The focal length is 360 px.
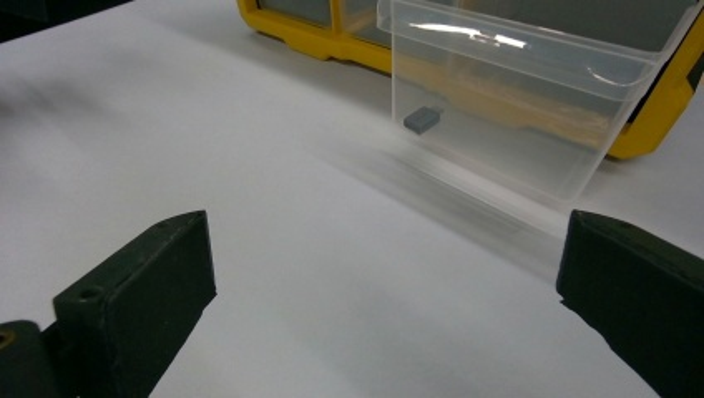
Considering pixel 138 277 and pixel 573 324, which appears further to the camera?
pixel 573 324

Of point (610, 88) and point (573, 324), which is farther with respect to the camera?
point (573, 324)

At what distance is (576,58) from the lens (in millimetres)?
128

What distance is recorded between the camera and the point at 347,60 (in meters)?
0.345

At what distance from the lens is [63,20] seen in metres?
0.498

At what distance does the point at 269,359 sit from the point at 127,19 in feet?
1.650

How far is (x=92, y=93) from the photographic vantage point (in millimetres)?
337

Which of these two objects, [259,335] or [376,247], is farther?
[376,247]

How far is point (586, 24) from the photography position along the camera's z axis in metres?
0.191

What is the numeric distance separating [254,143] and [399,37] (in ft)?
0.439

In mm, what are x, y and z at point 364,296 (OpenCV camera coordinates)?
(6, 48, 178)

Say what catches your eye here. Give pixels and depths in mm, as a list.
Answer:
- small dark block [420, 118]: 210 mm

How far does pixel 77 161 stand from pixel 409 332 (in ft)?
0.883

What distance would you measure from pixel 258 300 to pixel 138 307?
12.2 cm

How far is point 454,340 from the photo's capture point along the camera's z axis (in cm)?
16.0

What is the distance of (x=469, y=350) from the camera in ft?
0.512

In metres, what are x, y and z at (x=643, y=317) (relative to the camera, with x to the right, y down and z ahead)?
(0.052, 0.021, 0.063)

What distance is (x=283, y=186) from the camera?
23.5 centimetres
